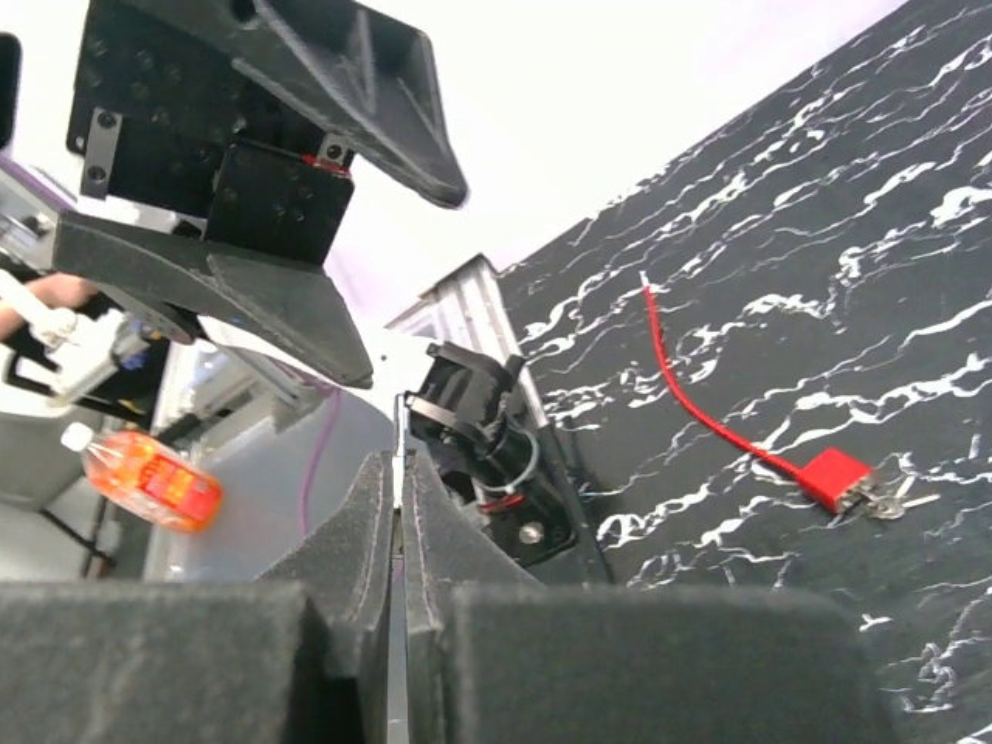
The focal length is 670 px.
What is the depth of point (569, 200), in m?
0.79
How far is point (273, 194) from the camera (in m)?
0.25
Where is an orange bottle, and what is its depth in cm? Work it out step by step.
Pixel: (135, 471)
Edge pixels: (67, 429), (213, 519)
Span in pixels = √((213 − 67)² + (519 − 429)²) = 172 px
Real span ≈ 20.6 cm
Distance from the camera = focal length × real span / span in pixels = 670 × 20.6 / 172 = 80.2 cm
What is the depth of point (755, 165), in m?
0.65
